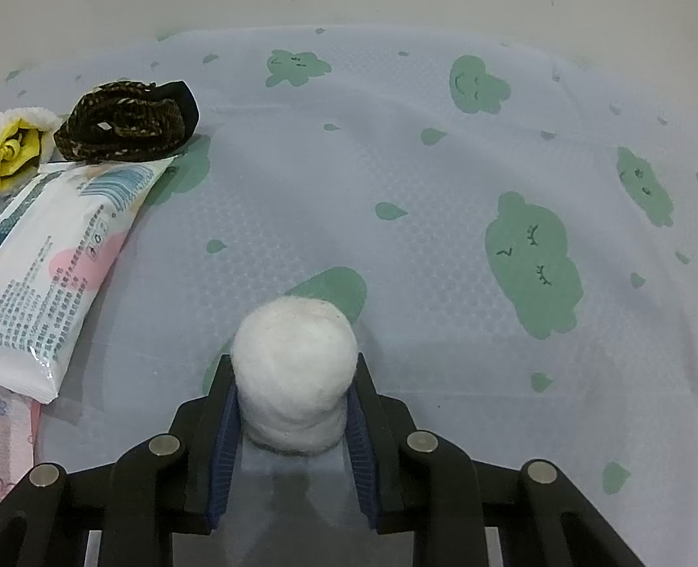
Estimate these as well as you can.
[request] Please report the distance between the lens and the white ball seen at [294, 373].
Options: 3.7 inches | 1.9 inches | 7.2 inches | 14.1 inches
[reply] 3.7 inches
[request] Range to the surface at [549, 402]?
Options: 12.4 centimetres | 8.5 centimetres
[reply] 12.4 centimetres
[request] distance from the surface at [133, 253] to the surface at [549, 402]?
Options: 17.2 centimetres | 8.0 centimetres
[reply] 17.2 centimetres
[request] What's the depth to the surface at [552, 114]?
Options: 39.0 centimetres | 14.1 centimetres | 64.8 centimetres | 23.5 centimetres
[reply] 23.5 centimetres
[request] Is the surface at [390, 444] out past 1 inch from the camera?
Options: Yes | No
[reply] Yes
